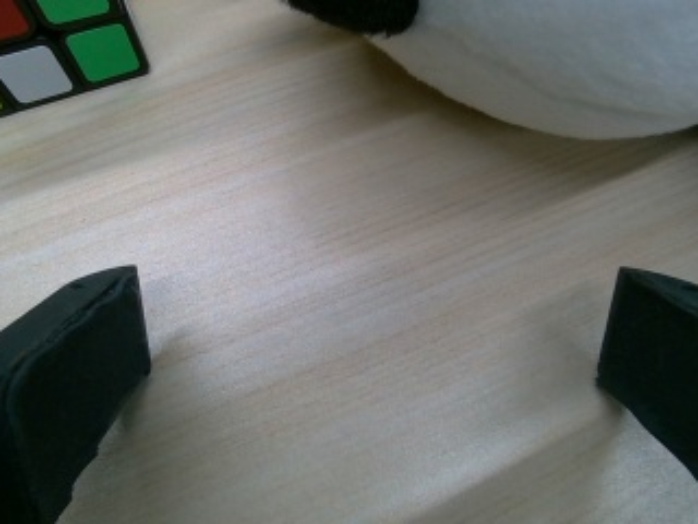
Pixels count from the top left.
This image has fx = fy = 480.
closest to cam between pixel (197,84) and the panda seen at (576,66)?
Answer: The panda seen at (576,66)
What's the depth to pixel (686,319)?
Answer: 0.069 meters
Camera distance of pixel (302,64)?
Answer: 0.136 meters
